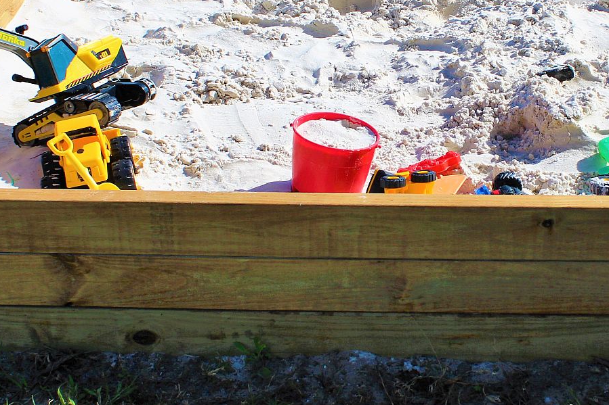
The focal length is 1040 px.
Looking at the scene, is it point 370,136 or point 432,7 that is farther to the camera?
point 432,7

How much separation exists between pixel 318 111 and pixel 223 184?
1.37 ft

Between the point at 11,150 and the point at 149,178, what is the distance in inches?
16.8

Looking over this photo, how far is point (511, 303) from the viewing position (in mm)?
2297

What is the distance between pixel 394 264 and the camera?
2.28m

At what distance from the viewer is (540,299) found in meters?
2.29

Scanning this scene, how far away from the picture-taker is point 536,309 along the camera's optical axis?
7.54 feet

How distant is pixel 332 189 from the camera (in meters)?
2.60

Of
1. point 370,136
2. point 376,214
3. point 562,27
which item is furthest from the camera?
point 562,27

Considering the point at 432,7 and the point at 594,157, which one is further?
the point at 432,7

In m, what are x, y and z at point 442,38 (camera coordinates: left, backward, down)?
(-0.46, -3.41, -0.55)

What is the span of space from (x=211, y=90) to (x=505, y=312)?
1248 millimetres

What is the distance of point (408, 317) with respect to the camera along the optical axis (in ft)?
7.72

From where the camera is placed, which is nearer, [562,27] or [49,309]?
[49,309]

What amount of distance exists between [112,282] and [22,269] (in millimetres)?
196

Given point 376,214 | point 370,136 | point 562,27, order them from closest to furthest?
point 376,214
point 370,136
point 562,27

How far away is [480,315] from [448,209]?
294 millimetres

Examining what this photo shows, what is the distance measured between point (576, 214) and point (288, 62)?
1.43 m

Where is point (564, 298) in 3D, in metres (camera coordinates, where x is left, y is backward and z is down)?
(-0.57, -2.28, 0.21)

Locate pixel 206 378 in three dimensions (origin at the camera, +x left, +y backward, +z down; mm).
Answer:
(214, -2398, 391)

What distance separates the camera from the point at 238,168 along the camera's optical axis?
112 inches

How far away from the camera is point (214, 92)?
3.14 meters

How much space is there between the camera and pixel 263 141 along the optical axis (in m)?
2.96
